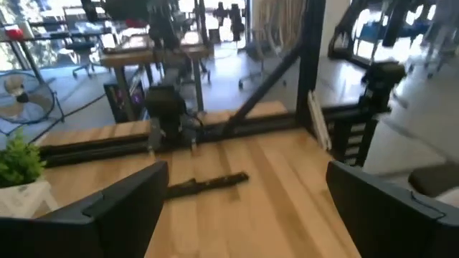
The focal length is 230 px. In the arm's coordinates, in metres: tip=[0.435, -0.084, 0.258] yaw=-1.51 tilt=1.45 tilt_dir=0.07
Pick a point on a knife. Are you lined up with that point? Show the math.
Knife: at (209, 183)
Where the gripper would land if lowered straight down: below the picture
Offset right in the picture ≈ -0.073 m
Offset up in the picture ≈ 0.279 m
Picture right, in the arm's axes = (cos(yaw), sin(yaw)) = (cos(-1.51), sin(-1.51)) = (0.061, -0.998)
Picture up, in the arm's axes = (-sin(yaw), cos(yaw)) = (0.998, 0.061)
Move = offset right * picture right + offset up * picture up = -0.073 * (0.061, -0.998) + 0.279 * (0.998, 0.061) = (0.274, 0.090) m
Target = tip + move = (0.435, -0.084) + (0.274, 0.090) = (0.709, 0.006) m
Distance to move = sqrt(0.274^2 + 0.090^2) = 0.288 m
Lined up (within 0.02 m)? 0.288 >= 0.02, so no
